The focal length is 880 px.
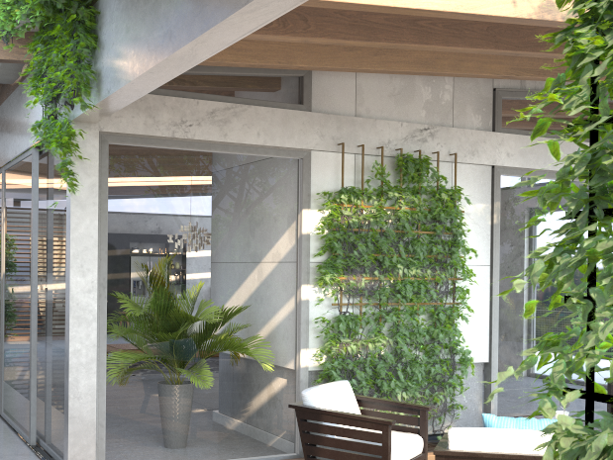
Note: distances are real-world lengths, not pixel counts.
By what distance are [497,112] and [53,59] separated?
170 inches

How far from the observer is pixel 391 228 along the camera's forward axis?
7.97m

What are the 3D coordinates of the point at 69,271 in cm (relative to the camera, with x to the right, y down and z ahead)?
(-177, 31, 663)

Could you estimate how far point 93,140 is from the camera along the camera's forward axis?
674 centimetres

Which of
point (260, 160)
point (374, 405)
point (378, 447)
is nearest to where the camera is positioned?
point (378, 447)

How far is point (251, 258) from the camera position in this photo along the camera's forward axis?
289 inches

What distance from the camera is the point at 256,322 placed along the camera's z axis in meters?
7.36

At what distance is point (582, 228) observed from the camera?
2.03m

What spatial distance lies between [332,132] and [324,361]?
2.00 meters

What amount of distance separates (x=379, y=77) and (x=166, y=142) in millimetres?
2113

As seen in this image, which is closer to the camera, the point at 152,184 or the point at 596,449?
the point at 596,449

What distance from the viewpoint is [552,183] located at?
2079mm

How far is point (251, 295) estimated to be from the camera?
24.1 ft

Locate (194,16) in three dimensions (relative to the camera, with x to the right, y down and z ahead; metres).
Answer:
(-0.53, -1.02, 4.27)

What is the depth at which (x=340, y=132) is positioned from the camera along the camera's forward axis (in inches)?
304

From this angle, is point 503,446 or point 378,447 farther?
point 378,447

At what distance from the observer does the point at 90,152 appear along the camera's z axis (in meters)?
6.73

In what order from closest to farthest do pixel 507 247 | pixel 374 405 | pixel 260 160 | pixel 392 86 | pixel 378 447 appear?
pixel 378 447
pixel 374 405
pixel 260 160
pixel 392 86
pixel 507 247

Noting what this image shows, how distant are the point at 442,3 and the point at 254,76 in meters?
2.31

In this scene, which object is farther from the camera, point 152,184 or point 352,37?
point 152,184

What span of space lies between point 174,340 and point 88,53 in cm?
231

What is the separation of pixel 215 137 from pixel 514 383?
152 inches

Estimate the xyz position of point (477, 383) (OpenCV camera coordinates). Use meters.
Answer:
(1.67, 1.49, 8.44)
